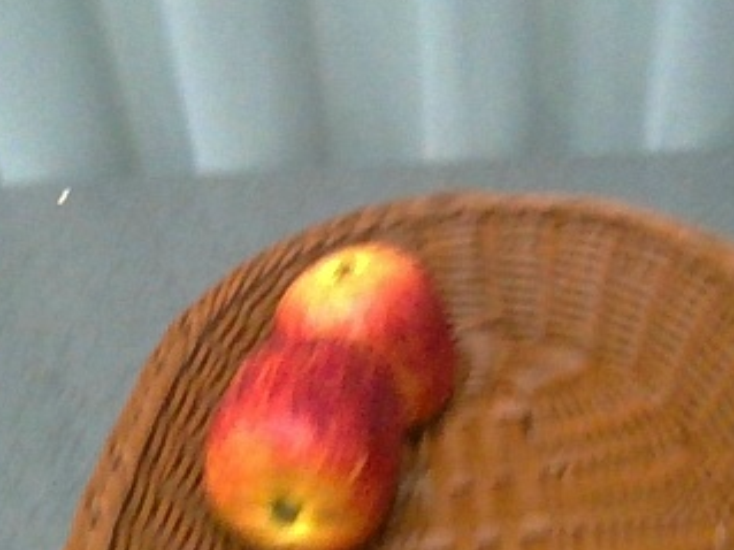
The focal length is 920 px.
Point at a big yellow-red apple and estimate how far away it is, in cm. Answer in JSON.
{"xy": [304, 436], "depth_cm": 28.2}
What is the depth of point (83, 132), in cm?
65.1
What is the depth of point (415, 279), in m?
0.340
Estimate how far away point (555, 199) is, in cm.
38.8
